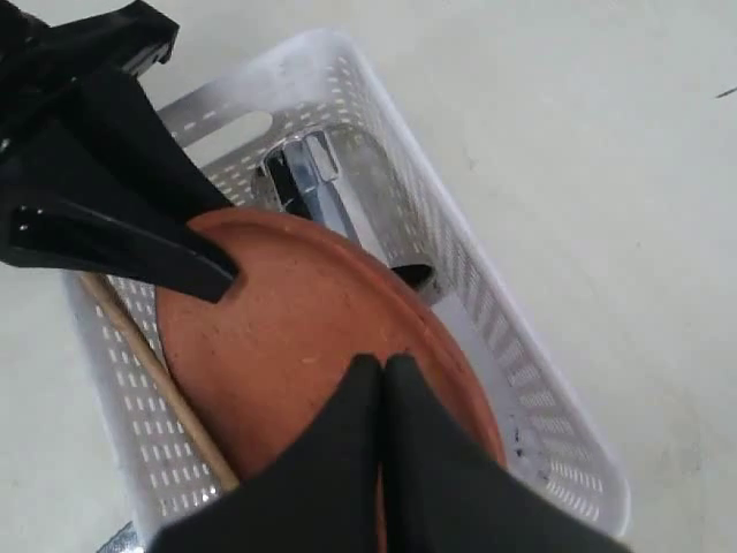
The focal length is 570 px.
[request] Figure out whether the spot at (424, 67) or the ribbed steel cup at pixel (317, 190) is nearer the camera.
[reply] Looks like the ribbed steel cup at pixel (317, 190).
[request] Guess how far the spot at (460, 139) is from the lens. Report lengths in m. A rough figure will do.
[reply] Around 0.31m.
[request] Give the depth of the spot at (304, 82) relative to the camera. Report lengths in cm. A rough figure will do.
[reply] Around 26cm.
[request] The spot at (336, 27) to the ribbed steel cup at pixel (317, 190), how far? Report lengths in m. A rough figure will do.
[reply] Roughly 0.15m in a straight line.
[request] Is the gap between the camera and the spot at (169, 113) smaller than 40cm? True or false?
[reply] True.
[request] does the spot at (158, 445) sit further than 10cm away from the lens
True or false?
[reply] True.
